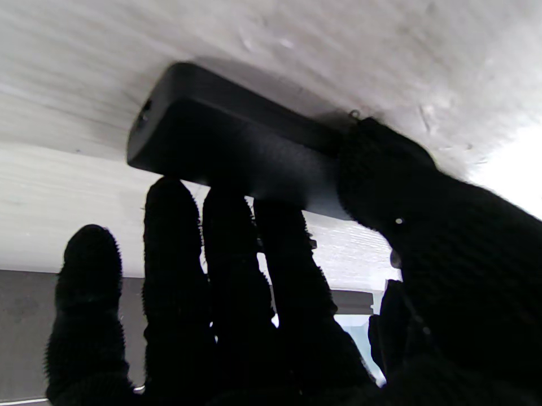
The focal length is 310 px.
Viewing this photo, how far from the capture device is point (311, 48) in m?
0.065

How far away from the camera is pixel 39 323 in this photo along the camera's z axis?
1.250 feet

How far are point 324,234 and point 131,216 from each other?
122 millimetres

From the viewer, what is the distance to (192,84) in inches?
2.46

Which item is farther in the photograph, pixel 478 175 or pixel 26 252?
pixel 26 252

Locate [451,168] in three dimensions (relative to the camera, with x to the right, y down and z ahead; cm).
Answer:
(7.0, -1.3, 12.1)

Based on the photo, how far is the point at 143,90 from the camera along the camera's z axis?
73mm

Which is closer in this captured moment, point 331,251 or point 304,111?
point 304,111

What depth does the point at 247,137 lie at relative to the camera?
7.2cm

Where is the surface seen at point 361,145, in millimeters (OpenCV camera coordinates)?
(21, -14, 74)

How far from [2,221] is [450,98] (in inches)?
8.64

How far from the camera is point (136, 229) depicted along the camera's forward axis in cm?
19.0

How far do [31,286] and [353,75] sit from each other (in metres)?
0.469

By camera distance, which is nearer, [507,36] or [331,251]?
[507,36]

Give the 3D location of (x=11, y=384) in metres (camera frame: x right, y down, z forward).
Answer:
(-0.311, 0.218, 0.354)

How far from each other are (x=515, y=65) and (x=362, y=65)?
3.5cm

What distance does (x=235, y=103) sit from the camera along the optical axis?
0.067 m

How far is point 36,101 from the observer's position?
0.250ft

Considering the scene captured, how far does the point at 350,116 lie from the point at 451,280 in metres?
0.049

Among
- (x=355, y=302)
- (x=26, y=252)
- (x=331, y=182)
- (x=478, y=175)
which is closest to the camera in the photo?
(x=331, y=182)

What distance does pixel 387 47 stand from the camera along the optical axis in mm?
65

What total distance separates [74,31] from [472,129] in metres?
0.107

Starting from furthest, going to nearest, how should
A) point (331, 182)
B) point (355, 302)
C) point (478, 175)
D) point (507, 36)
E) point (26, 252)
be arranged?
1. point (355, 302)
2. point (26, 252)
3. point (478, 175)
4. point (331, 182)
5. point (507, 36)
